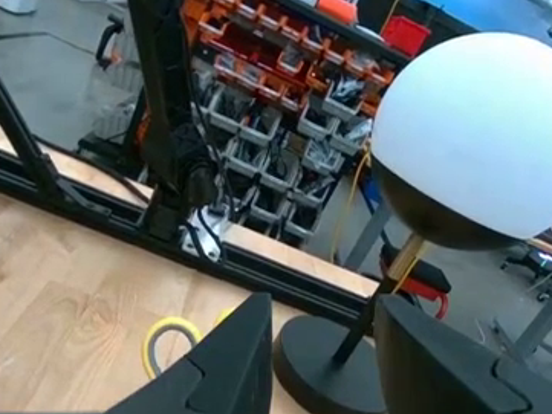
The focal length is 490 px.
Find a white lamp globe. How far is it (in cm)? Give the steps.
Location: (487, 129)
Edge pixels: (486, 34), (486, 248)
Span in the image = 248 - 34 = 214 px
Actual span ≈ 18.3 cm
Distance = focal length * actual span / span in the image = 490 * 18.3 / 214 = 41.9 cm
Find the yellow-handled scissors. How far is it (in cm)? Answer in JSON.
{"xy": [176, 324], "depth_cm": 53.1}
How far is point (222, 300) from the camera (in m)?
0.613
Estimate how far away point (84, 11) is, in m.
4.903
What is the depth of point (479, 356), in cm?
7.3
